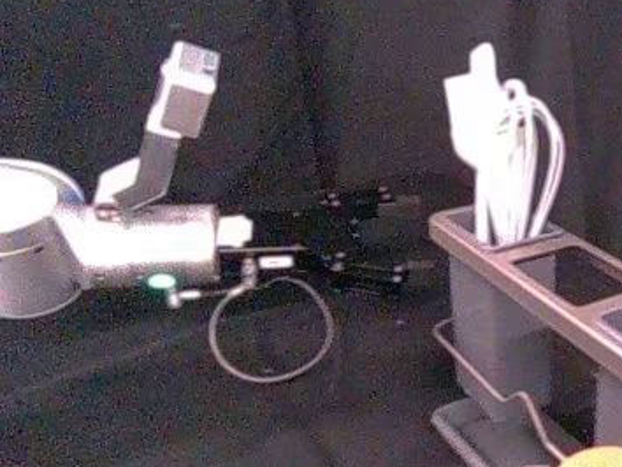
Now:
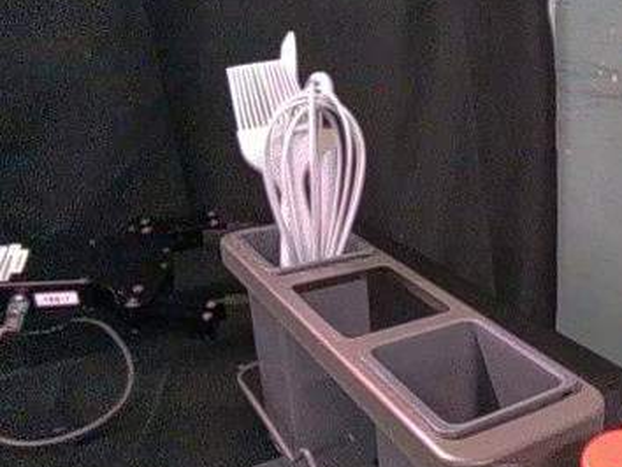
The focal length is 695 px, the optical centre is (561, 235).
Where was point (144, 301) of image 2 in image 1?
[348, 265]
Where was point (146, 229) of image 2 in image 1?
[335, 202]
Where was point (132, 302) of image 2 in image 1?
[338, 266]
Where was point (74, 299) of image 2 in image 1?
[289, 262]
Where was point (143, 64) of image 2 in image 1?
[284, 45]
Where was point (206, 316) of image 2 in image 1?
[396, 279]
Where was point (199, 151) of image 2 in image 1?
[328, 124]
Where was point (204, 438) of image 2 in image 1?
[387, 380]
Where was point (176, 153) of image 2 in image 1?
[309, 126]
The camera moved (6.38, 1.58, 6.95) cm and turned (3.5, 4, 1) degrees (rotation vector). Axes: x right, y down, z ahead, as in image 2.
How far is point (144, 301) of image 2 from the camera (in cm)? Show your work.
Same point in image 1: (348, 265)
Lens distortion: small
Corrected for the turn = (348, 265) rotated by (-3.5, -4, -1) degrees = (293, 313)
Shift in x = 293 - 144 = 149 px
Pixels from centre = 293 - 561 = -268 px
Depth = (focal length * move right - pixels from centre * move ahead) / shift = (695 * 6.38 - (-268) * 6.95) / 149 = (4434.1 - (-1862.6)) / 149 = 6296.7 / 149 = 42.3 cm
